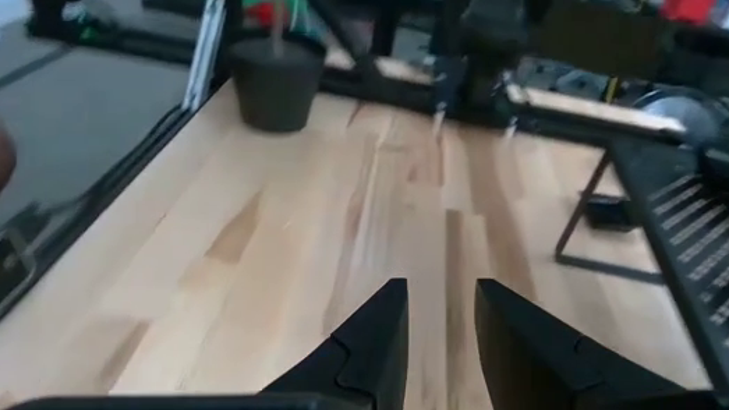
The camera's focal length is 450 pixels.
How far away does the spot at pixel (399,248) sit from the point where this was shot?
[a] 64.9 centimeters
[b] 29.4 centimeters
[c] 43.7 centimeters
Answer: c
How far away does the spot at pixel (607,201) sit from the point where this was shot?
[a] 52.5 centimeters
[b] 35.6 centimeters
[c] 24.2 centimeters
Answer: a
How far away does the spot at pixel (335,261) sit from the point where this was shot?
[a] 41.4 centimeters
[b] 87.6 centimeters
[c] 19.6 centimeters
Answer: a
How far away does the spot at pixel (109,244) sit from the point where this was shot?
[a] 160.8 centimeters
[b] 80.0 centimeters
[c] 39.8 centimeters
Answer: c
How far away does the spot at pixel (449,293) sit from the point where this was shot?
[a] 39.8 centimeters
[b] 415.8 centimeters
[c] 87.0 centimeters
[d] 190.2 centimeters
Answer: a
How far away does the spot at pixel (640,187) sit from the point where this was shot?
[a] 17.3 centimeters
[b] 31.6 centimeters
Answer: b
